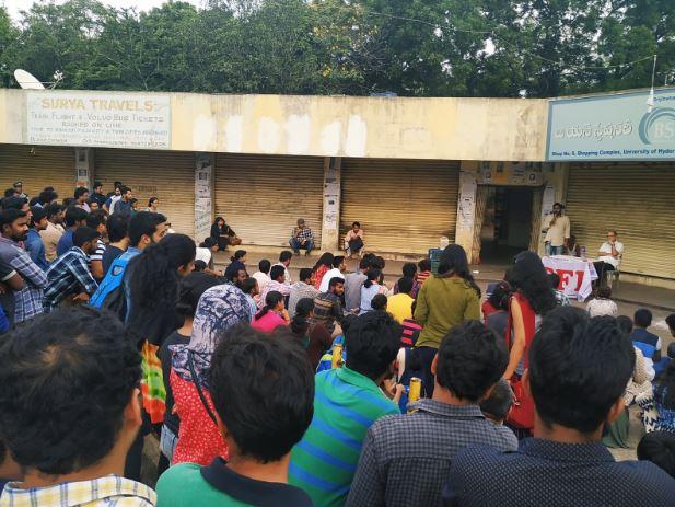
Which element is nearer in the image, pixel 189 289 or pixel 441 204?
pixel 189 289

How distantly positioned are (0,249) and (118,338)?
10.3 ft

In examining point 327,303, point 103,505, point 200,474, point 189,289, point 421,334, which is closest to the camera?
point 103,505

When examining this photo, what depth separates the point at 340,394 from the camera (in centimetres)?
233

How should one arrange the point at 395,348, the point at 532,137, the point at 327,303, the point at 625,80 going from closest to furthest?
the point at 395,348 → the point at 327,303 → the point at 532,137 → the point at 625,80

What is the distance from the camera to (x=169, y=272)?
3531mm

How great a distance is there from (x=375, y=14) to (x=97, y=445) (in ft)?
86.3

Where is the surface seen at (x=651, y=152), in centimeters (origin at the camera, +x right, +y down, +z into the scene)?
(584, -187, 1098)

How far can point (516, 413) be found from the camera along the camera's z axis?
334 centimetres

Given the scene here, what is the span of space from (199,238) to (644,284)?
11.1 m

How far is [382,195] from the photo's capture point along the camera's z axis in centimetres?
1555

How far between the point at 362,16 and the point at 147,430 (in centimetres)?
2481

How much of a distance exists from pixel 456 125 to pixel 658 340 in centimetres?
876

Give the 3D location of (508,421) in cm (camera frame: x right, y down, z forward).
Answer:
(99, 97, 341)

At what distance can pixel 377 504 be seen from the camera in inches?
79.7

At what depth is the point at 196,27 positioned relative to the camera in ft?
81.5

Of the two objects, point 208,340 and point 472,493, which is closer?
point 472,493

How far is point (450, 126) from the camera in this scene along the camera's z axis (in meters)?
13.6

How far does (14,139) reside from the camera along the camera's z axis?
15.3 metres

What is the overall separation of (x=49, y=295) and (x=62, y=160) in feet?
45.8

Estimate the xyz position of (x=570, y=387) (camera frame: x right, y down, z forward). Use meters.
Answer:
(0.63, 0.36, 1.58)

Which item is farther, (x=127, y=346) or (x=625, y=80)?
(x=625, y=80)

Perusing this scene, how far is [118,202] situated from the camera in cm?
1115
